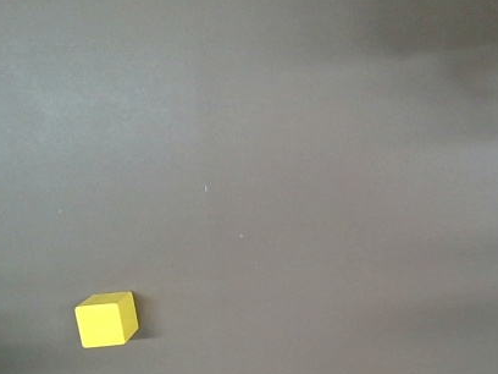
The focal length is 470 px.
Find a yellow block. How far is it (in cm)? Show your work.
Pixel: (106, 317)
Opposite edges: (78, 324), (136, 315)
Size in the image = sqrt((136 - 78)^2 + (324 - 315)^2) = 59 px
Actual size ≈ 6.3 cm
Distance from the camera = focal length * actual size / size in the image = 470 * 6.3 / 59 = 50.2 cm
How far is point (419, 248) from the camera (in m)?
0.555
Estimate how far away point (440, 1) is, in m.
0.501
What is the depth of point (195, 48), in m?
0.511
